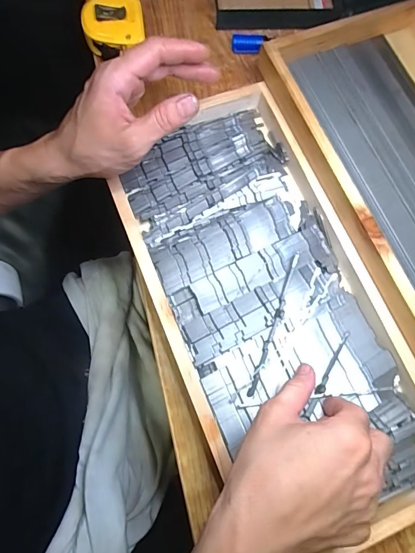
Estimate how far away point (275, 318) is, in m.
0.340
